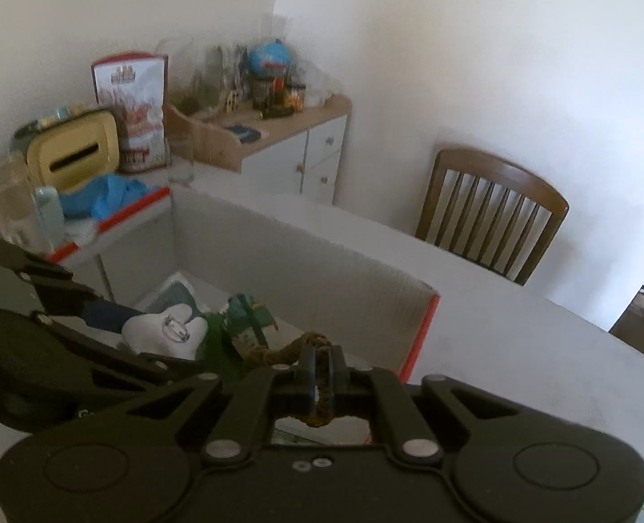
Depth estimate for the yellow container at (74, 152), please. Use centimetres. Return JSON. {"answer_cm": 41.5}
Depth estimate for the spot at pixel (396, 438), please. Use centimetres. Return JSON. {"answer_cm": 5.9}
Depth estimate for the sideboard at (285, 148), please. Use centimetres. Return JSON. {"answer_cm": 75.2}
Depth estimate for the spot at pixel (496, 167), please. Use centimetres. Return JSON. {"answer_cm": 87.2}
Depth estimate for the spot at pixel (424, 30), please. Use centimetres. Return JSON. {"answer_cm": 80.7}
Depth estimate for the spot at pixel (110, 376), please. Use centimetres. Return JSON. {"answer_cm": 10.0}
